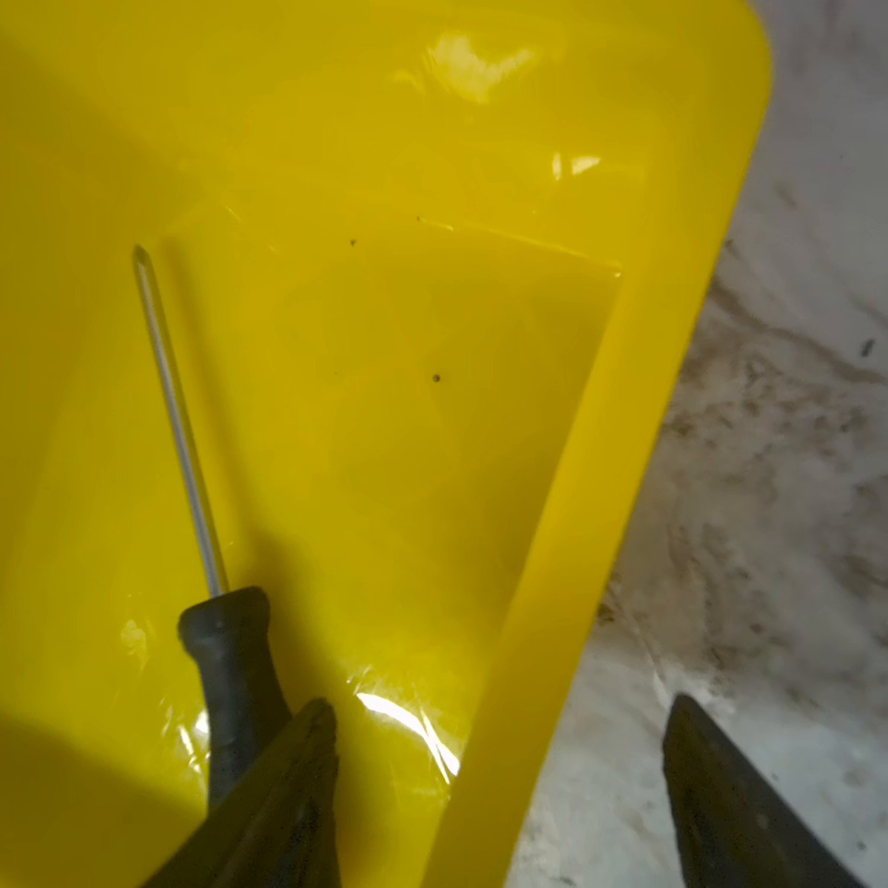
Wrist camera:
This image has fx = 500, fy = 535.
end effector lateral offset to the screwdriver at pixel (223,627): Left: 6.8 cm.
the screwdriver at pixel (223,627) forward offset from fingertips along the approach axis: 3.0 cm.
